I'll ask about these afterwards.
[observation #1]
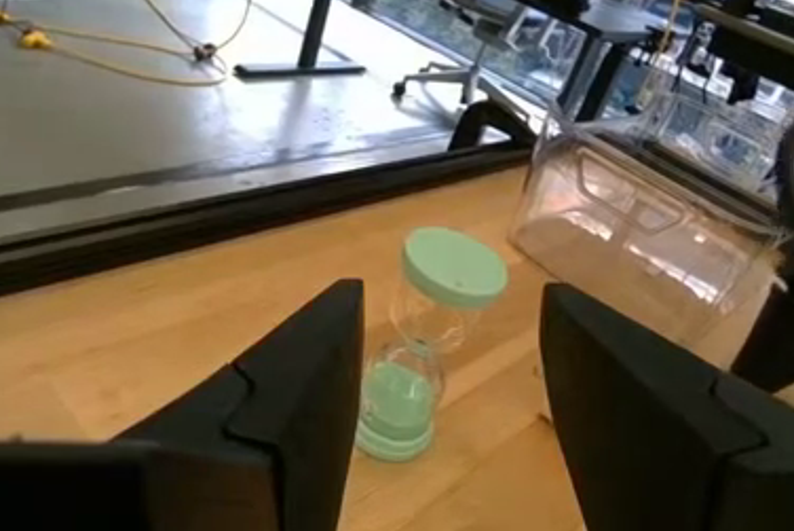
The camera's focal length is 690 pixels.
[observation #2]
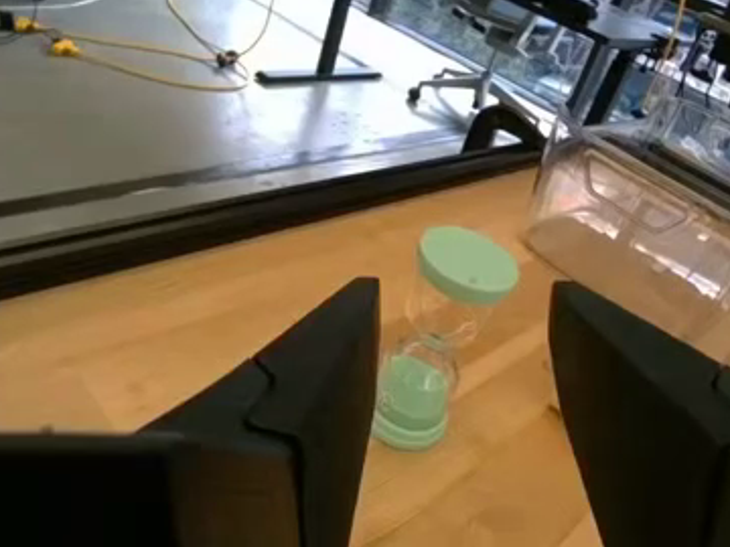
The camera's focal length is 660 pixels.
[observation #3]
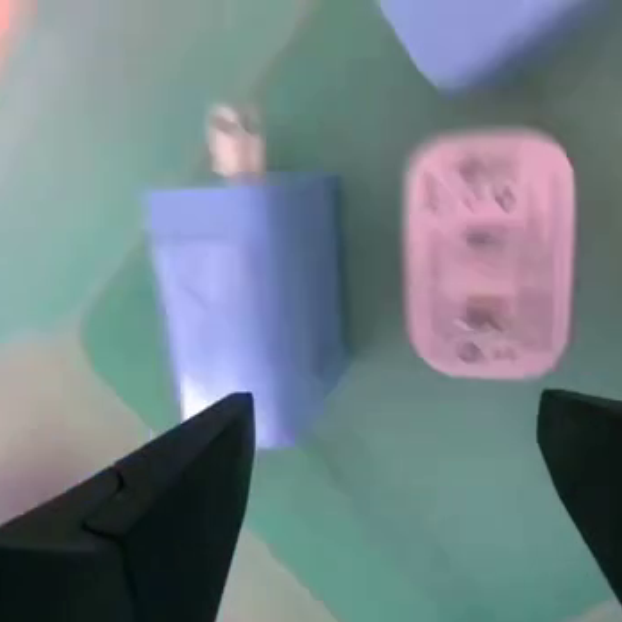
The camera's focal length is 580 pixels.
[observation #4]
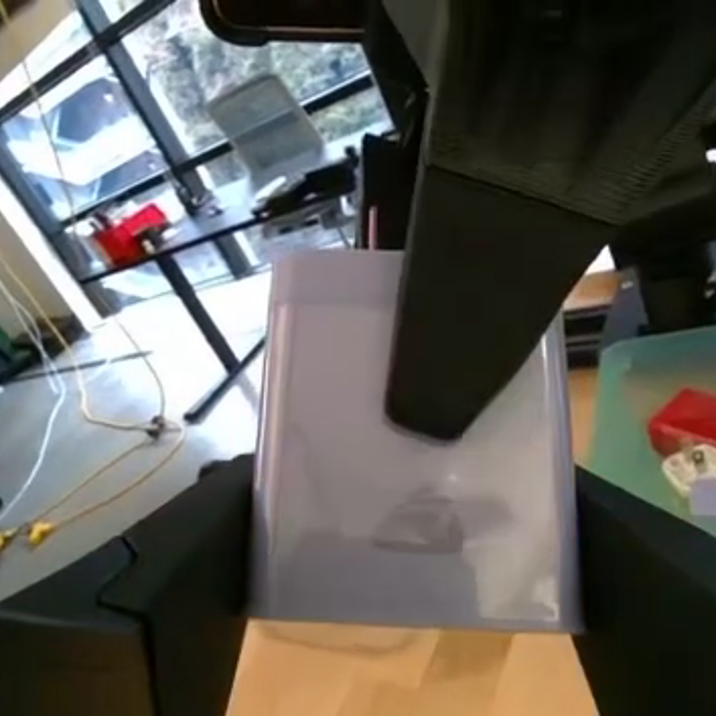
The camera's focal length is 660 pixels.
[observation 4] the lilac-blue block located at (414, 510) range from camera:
89 mm.
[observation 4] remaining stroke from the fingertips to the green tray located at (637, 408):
336 mm.
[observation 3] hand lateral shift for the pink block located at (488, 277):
13 mm right.
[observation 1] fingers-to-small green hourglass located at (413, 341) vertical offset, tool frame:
103 mm down.
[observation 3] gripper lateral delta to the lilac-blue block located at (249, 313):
31 mm left.
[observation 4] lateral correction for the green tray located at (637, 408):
203 mm right.
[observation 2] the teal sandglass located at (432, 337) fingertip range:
183 mm.
